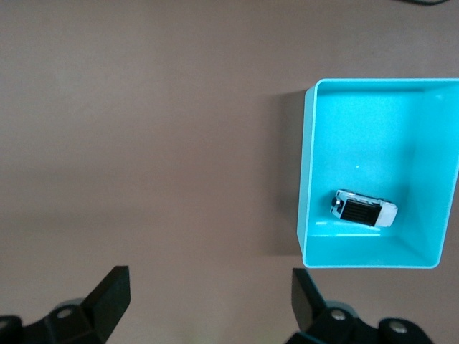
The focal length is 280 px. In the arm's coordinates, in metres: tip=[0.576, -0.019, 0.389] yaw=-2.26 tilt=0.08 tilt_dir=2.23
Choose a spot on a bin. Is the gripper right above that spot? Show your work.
Bin: pixel (308, 180)
Going straight down, the gripper lands at: (227, 163)
Offset right in the picture ≈ 0.136 m
Offset up in the picture ≈ -0.012 m
Picture right, in the arm's axes = (cos(yaw), sin(yaw)) = (cos(-2.26), sin(-2.26)) = (-0.636, -0.772)
Picture up, in the arm's axes = (-sin(yaw), cos(yaw)) = (0.772, -0.636)
Move = offset right * picture right + offset up * picture up = 0.136 * (-0.636, -0.772) + (-0.012) * (0.772, -0.636) = (-0.096, -0.097) m
New position = tip + move = (0.576, -0.019) + (-0.096, -0.097) = (0.480, -0.116) m
Distance to move = sqrt((-0.096)^2 + (-0.097)^2) = 0.136 m
Lined up (within 0.02 m)? 0.136 >= 0.02, so no
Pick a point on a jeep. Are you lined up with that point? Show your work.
Jeep: pixel (363, 208)
Going straight down, the gripper lands at: (227, 163)
Offset right in the picture ≈ 0.254 m
Offset up in the picture ≈ -0.078 m
Picture right, in the arm's axes = (cos(yaw), sin(yaw)) = (cos(-2.26), sin(-2.26)) = (-0.636, -0.772)
Picture up, in the arm's axes = (-sin(yaw), cos(yaw)) = (0.772, -0.636)
Move = offset right * picture right + offset up * picture up = 0.254 * (-0.636, -0.772) + (-0.078) * (0.772, -0.636) = (-0.222, -0.146) m
New position = tip + move = (0.576, -0.019) + (-0.222, -0.146) = (0.354, -0.165) m
Distance to move = sqrt((-0.222)^2 + (-0.146)^2) = 0.266 m
Lined up (within 0.02 m)? 0.266 >= 0.02, so no
